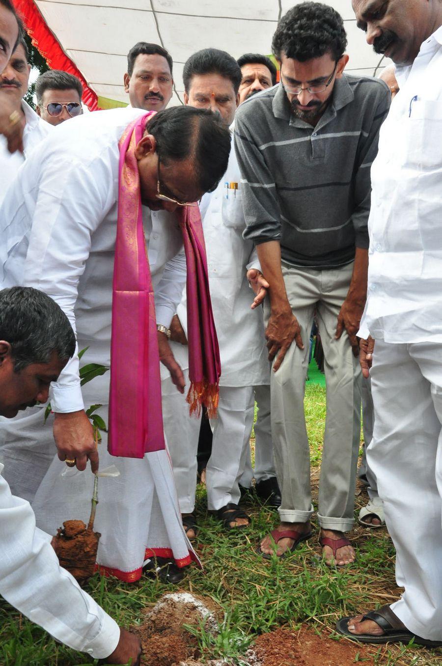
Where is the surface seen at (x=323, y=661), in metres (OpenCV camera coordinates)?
(0.34, 1.10, 2.23)

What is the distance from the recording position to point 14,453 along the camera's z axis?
2.77 m

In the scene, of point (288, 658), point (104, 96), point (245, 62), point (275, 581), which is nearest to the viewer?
point (288, 658)

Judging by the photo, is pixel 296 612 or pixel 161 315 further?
pixel 161 315

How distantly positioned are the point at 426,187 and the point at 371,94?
1.16 metres

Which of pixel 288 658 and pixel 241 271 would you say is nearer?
pixel 288 658

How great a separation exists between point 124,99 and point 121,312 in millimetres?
6604

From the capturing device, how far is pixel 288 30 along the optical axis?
291 cm

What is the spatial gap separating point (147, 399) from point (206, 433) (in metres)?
1.98

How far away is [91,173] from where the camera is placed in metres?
2.37

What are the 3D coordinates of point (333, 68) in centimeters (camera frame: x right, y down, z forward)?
(50, -118, 298)

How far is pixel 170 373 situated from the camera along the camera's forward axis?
3.14 meters

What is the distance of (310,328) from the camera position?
327 cm

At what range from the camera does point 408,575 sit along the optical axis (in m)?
2.33

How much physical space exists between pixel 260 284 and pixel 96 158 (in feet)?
3.67

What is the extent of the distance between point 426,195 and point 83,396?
5.03ft

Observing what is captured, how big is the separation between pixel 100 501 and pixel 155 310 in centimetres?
82

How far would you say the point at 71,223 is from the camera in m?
2.32

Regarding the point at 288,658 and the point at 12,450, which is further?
the point at 12,450

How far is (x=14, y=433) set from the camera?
8.96 ft

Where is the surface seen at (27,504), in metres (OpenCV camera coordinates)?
(-0.50, 0.44, 1.73)

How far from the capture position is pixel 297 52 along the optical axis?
290 centimetres

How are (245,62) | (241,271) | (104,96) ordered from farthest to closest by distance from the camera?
(104,96) → (245,62) → (241,271)
